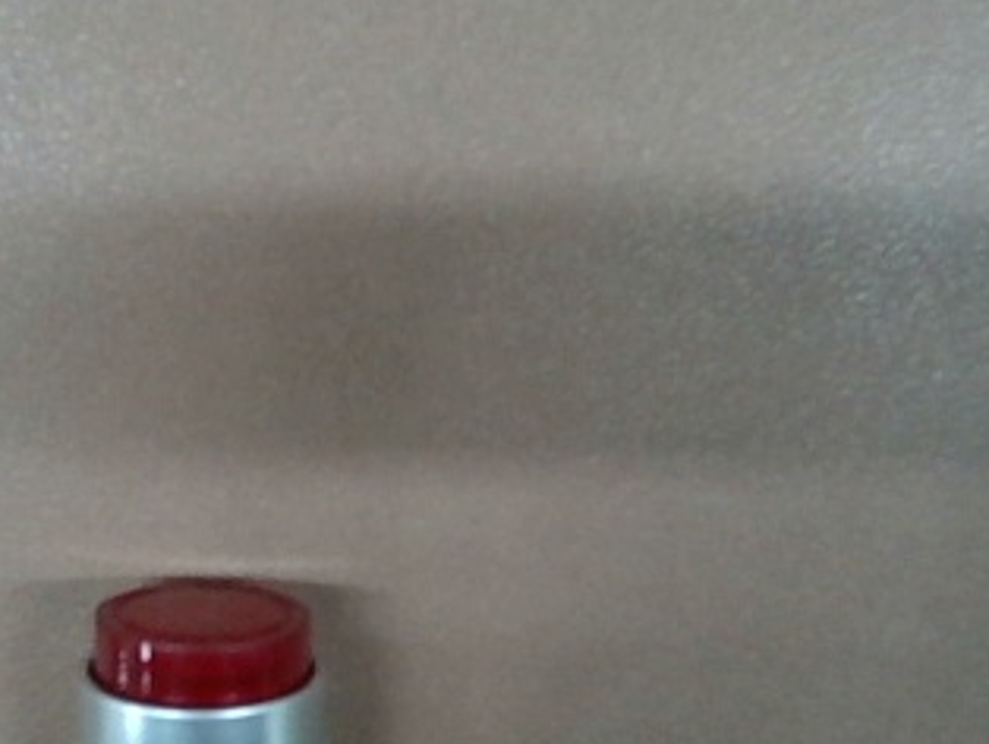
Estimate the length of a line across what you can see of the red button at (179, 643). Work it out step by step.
Actual span ~ 2.2 cm
Edges: (96, 643), (310, 643)
Apparent span = 310 - 96 = 214 px
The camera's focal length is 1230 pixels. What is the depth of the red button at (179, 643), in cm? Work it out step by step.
Distance from the camera = focal length * actual span / apparent span = 1230 * 2.2 / 214 = 12.6 cm
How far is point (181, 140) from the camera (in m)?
0.13
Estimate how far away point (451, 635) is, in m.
0.15
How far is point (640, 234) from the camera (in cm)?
13.8
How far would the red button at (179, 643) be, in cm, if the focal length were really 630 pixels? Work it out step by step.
Distance from the camera = focal length * actual span / apparent span = 630 * 2.2 / 214 = 6.5 cm
